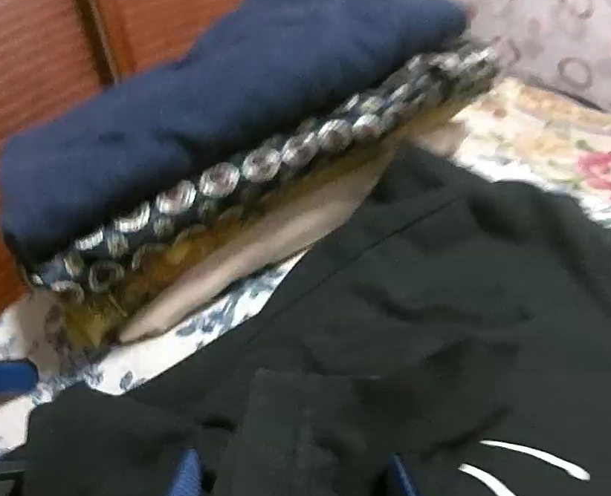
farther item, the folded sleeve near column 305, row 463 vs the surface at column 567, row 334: The surface at column 567, row 334.
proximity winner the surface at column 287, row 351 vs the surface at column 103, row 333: The surface at column 287, row 351.
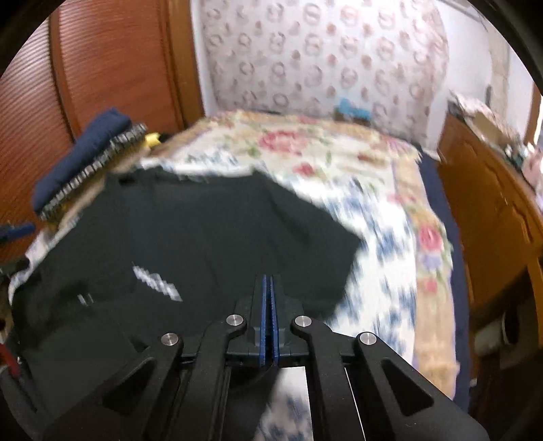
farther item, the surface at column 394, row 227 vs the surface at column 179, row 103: The surface at column 179, row 103.
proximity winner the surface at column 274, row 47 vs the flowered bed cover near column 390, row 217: The flowered bed cover near column 390, row 217.
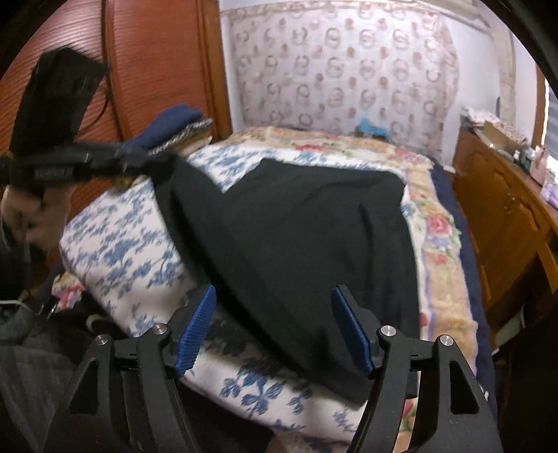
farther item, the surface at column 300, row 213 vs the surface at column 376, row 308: The surface at column 300, row 213.
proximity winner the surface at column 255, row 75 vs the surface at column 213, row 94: The surface at column 213, row 94.
